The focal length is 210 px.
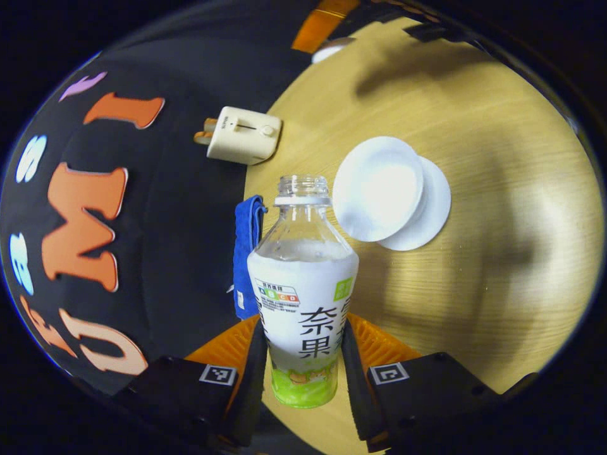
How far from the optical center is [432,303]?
0.14 meters

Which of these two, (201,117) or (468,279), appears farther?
(201,117)

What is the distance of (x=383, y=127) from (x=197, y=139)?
1.513ft

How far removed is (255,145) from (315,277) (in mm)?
409

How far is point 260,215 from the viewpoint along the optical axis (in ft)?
1.44

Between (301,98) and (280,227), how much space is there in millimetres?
452

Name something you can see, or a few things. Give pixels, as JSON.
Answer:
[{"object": "uncapped water bottle", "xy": [301, 297]}, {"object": "open teacup", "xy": [379, 188]}, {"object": "wooden table", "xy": [502, 253]}]

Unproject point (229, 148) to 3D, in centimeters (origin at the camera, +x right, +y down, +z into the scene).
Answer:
(-16.4, -20.3, 39.9)

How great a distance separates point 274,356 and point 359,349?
0.06m

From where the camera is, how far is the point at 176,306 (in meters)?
0.44

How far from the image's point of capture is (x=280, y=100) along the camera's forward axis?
0.50 m

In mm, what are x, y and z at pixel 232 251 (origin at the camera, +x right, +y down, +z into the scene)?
(-214, 81, 584)

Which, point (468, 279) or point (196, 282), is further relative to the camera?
point (196, 282)

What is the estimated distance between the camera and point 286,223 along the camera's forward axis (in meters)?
0.10

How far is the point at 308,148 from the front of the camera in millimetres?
341

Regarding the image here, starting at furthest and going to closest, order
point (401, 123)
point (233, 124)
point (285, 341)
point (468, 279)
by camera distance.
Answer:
point (233, 124) > point (401, 123) > point (468, 279) > point (285, 341)

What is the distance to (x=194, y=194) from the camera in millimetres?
518

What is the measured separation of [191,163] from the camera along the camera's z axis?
1.686ft
